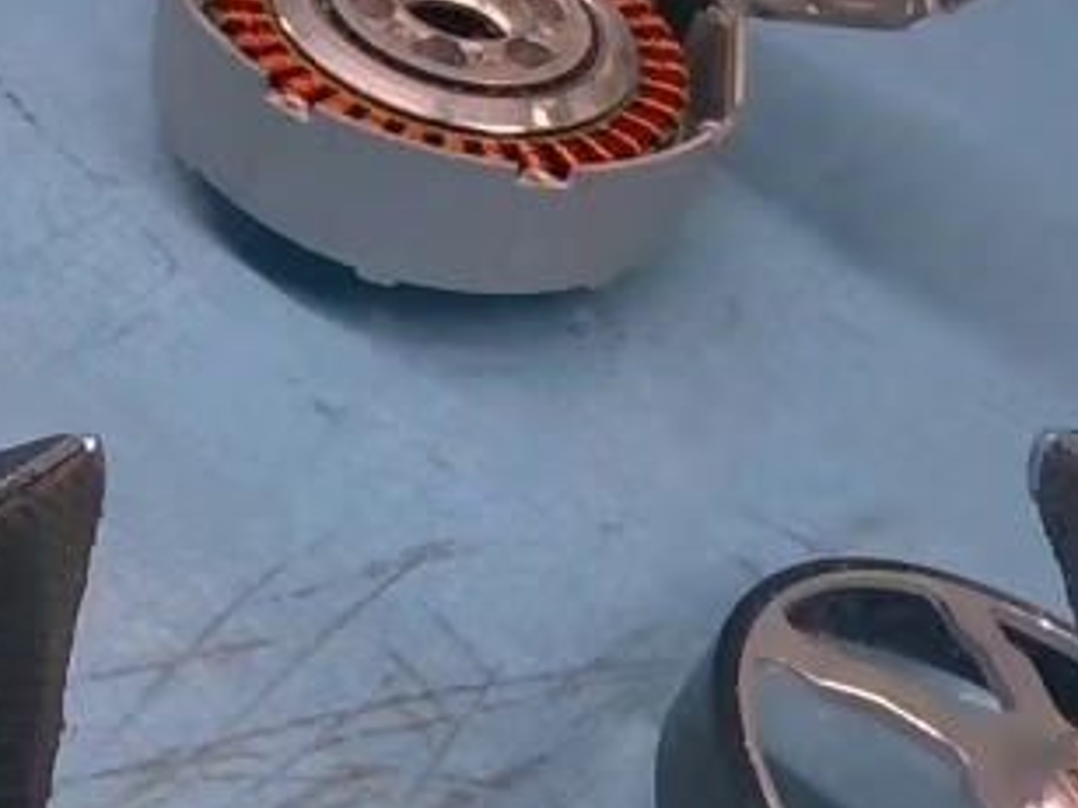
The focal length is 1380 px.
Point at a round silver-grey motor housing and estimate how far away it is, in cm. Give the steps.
Location: (484, 40)
Endpoints: (154, 34), (739, 92)
Size in pixels = √((739 - 154)² + (92 - 34)²) = 588 px
Real size ≈ 9.4 cm
Depth = focal length · real size / size in pixels = 1380 · 9.4 / 588 = 22.1 cm
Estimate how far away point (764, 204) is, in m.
0.26
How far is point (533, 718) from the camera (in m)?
0.17
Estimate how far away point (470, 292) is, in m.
0.22
